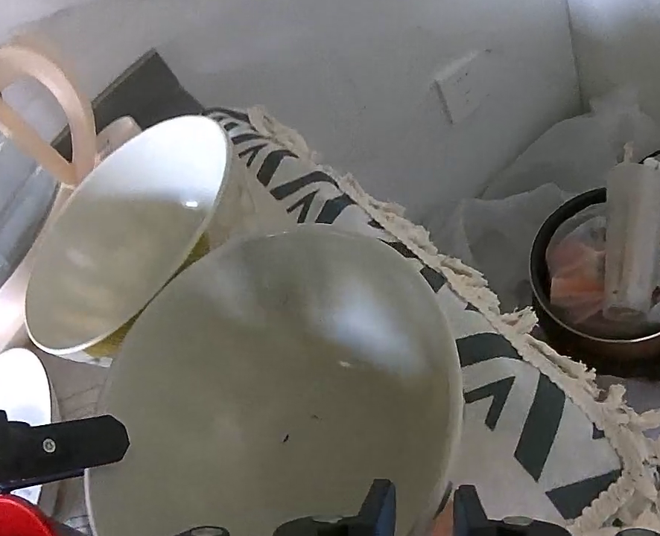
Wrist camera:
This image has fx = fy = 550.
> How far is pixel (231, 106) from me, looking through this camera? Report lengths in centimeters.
Pixel (231, 106) sits about 61.1 cm away.
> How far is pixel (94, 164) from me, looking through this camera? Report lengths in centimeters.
Pixel (94, 164) sits about 42.2 cm away.
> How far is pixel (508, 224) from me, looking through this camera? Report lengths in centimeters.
Pixel (508, 224) sits about 78.1 cm away.
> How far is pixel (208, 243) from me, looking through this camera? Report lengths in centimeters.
Pixel (208, 243) sits about 23.9 cm away.
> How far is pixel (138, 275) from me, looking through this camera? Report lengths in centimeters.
Pixel (138, 275) sits about 35.9 cm away.
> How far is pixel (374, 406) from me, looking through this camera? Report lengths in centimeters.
Pixel (374, 406) sits about 19.1 cm away.
